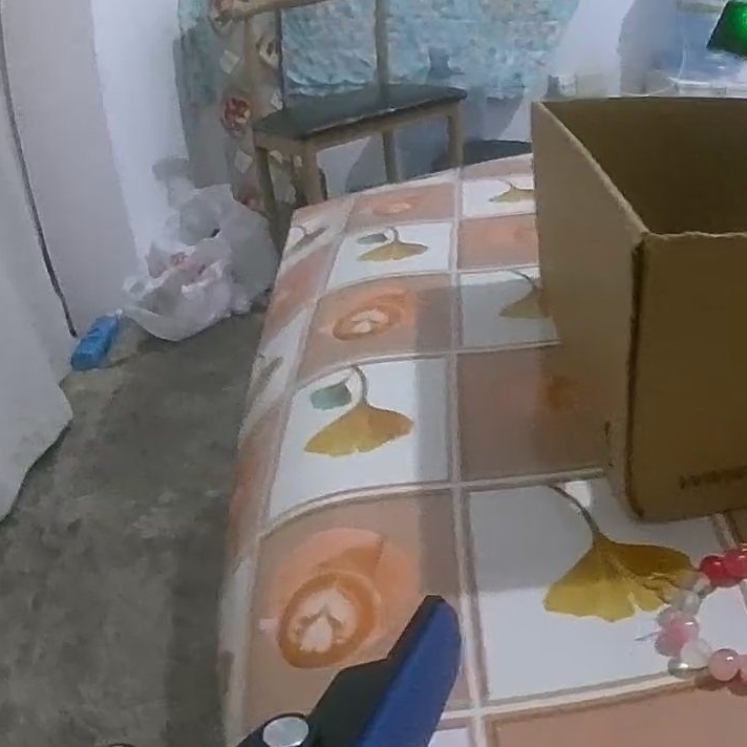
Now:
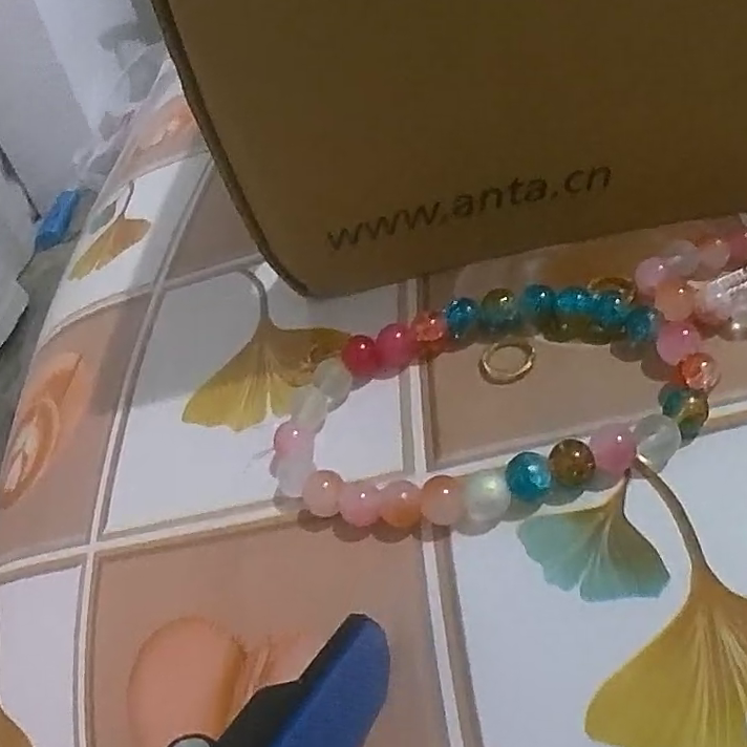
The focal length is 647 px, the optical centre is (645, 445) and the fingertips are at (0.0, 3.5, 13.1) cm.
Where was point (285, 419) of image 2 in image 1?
[662, 613]
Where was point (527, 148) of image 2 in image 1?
out of view
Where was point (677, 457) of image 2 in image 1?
out of view
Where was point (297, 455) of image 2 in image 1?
[694, 639]
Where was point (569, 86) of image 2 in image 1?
out of view
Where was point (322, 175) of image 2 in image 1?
[697, 439]
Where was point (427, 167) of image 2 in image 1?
out of view
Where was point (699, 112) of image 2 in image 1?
out of view
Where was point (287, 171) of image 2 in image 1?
[676, 433]
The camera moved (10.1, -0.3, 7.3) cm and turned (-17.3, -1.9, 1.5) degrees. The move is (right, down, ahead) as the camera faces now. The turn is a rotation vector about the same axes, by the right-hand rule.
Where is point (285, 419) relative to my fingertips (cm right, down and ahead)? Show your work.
Match in image 1: (662, 613)
Lens distortion: too large to triangulate
Depth ≈ 14.3 cm
Right of the camera ≈ -9.0 cm
Down from the camera ≈ -0.7 cm
From the fingertips = (right, down, depth) - fingertips = (-9.0, -0.7, 14.3) - (0.0, 3.5, 13.1) = (-9.0, -4.2, 1.2) cm
Between the fingers? no
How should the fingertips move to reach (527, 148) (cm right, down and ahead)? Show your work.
Match in image 1: out of view, so can't triangulate
Depth ≈ 14.3 cm
Right of the camera ≈ -2.9 cm
Down from the camera ≈ -7.2 cm
From the fingertips = (right, down, depth) - fingertips = (-2.9, -7.2, 14.3) - (0.0, 3.5, 13.1) = (-2.9, -10.7, 1.2) cm
Between the fingers? no
